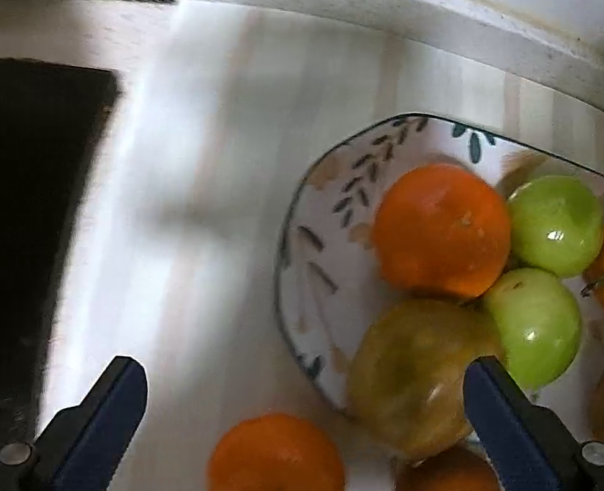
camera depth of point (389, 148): 22 cm
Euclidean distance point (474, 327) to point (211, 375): 13 cm
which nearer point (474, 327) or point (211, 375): point (474, 327)
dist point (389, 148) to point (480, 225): 7 cm
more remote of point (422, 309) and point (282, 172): point (282, 172)
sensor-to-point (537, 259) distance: 20 cm
